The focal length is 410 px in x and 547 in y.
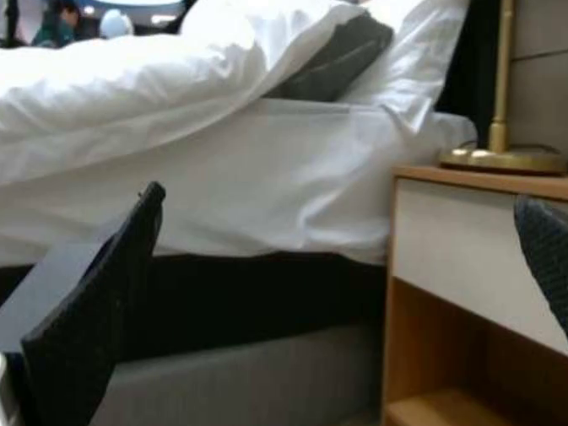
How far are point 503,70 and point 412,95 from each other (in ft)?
0.537

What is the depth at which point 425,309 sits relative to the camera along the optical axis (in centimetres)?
77.8

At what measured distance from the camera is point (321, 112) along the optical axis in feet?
2.359

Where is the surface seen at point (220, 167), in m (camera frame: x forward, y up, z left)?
(0.643, 0.052, 0.097)

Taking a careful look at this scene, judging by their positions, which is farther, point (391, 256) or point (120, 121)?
point (391, 256)

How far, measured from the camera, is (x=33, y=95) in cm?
50.5

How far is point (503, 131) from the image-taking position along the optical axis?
673 millimetres

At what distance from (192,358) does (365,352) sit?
35.8 cm

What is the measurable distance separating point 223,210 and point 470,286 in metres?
0.379

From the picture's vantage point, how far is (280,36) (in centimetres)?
68.4

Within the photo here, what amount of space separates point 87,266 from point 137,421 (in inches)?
24.45

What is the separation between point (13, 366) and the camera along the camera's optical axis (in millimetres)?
75

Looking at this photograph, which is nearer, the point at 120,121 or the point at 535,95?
the point at 120,121

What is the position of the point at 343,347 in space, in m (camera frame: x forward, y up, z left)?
(0.806, -0.200, -0.119)

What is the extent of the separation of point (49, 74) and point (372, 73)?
0.578 m

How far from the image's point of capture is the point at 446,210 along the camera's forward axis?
0.617 metres

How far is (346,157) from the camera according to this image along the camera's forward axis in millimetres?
717

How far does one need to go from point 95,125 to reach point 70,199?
3.21 inches

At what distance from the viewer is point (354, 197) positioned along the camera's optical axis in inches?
28.32

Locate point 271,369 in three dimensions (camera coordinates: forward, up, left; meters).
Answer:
(0.732, -0.209, 0.022)

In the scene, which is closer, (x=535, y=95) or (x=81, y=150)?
(x=81, y=150)
